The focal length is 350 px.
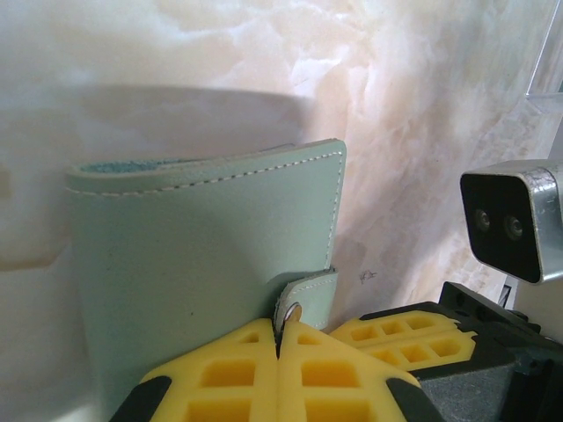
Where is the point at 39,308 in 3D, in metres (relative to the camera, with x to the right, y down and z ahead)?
(-0.047, 0.019, 0.068)

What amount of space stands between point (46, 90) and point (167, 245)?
0.033 meters

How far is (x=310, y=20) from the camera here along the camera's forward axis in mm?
95

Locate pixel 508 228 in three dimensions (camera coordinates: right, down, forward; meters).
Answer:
(0.089, 0.005, 0.131)

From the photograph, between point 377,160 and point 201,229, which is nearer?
point 201,229

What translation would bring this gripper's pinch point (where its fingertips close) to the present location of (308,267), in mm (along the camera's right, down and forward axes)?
(8, -19, 4)

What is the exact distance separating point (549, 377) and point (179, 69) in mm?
146

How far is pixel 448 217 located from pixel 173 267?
213 millimetres

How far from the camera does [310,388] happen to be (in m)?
0.060

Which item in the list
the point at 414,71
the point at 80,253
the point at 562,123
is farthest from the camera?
the point at 562,123

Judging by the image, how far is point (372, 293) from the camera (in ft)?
0.590

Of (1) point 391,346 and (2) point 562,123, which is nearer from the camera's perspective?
(1) point 391,346

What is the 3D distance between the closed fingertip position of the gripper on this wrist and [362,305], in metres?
0.094

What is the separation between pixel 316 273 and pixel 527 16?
241 millimetres

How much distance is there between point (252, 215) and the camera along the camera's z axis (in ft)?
0.250

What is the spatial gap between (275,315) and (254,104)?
55mm

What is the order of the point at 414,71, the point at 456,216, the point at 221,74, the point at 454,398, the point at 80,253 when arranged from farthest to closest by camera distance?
1. the point at 456,216
2. the point at 414,71
3. the point at 454,398
4. the point at 221,74
5. the point at 80,253

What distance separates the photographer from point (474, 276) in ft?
1.142

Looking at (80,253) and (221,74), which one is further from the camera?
(221,74)

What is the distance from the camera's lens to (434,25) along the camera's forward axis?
0.465 ft

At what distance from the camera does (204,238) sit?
0.070 metres

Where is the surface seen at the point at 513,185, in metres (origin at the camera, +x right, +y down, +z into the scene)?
(0.086, -0.010, 0.124)

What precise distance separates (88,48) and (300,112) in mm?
58

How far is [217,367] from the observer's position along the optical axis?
0.071 m

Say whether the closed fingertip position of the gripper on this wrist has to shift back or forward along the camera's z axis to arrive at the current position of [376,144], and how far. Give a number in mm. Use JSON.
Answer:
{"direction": "forward", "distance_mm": 44}

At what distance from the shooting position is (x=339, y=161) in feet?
0.298

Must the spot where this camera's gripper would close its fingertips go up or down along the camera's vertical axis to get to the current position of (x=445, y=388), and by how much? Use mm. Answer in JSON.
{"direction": "down", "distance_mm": 20}
